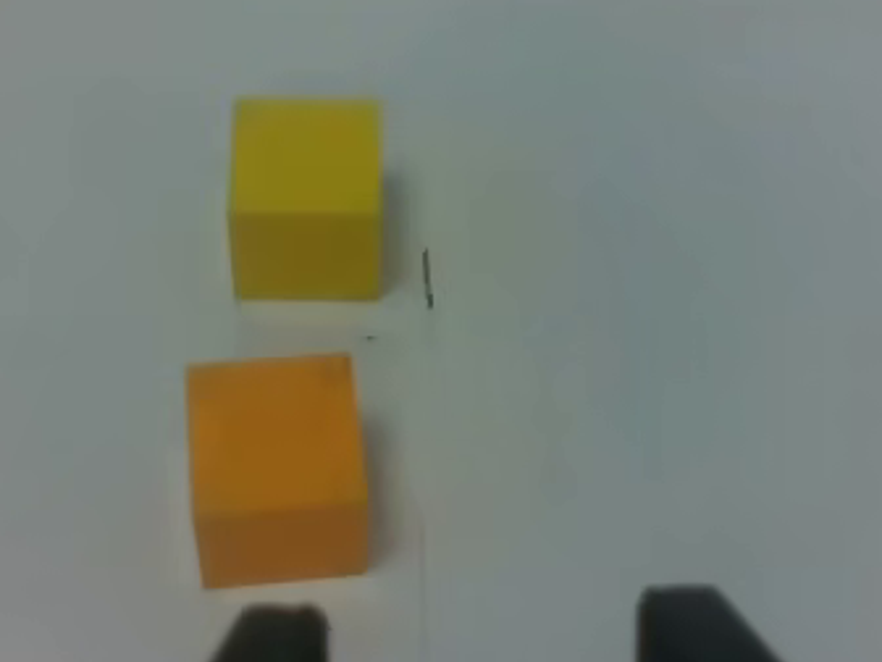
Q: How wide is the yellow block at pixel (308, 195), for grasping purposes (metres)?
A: Something like 0.04 metres.
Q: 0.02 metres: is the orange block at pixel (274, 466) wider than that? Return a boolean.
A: True
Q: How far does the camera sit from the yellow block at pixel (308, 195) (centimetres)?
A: It's about 40 centimetres away.
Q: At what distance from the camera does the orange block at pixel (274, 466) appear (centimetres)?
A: The depth is 36 centimetres.
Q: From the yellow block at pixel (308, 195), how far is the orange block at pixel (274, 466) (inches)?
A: Just about 3 inches.
